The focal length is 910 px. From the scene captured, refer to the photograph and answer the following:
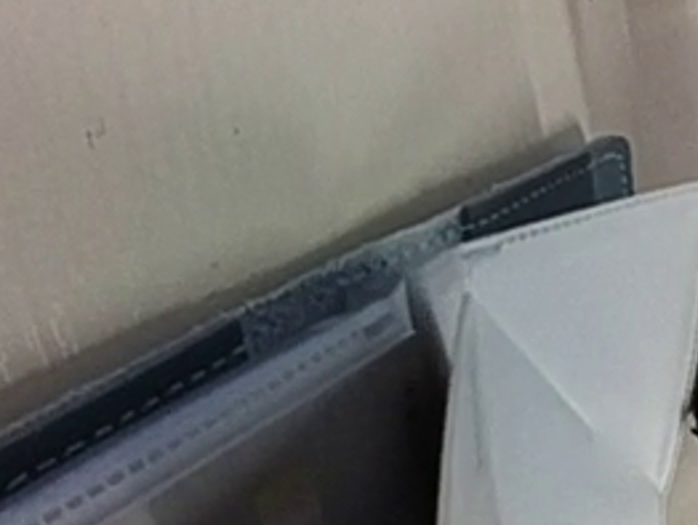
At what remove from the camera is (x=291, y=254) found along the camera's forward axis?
101 mm

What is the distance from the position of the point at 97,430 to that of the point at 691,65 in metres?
0.190

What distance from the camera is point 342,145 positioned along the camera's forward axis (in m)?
0.109

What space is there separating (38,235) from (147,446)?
0.068 ft

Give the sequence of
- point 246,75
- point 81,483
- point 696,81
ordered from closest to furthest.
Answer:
1. point 81,483
2. point 246,75
3. point 696,81

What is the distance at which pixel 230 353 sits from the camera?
92 mm

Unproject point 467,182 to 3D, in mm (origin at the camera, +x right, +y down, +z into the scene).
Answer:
(17, -12, 131)

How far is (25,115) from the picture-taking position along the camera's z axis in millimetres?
75

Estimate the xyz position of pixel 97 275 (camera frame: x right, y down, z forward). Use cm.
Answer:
(-2.3, 0.1, 8.1)

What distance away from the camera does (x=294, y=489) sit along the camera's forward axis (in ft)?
0.304

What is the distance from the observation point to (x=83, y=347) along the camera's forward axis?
3.12 inches

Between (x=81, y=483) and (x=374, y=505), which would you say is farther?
(x=374, y=505)

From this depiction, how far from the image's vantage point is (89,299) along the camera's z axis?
0.262 feet

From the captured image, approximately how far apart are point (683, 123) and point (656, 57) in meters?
0.021

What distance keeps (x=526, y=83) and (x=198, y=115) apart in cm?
7.2

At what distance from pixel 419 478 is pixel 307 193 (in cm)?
3.6

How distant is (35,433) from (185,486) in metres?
0.016

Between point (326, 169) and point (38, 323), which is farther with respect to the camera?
point (326, 169)

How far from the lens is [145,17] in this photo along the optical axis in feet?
0.280

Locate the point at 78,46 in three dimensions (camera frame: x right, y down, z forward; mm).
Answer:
(-25, -20, 79)

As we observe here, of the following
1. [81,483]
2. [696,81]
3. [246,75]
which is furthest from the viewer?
[696,81]

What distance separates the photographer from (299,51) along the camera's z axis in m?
0.103

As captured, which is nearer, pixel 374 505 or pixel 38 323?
pixel 38 323
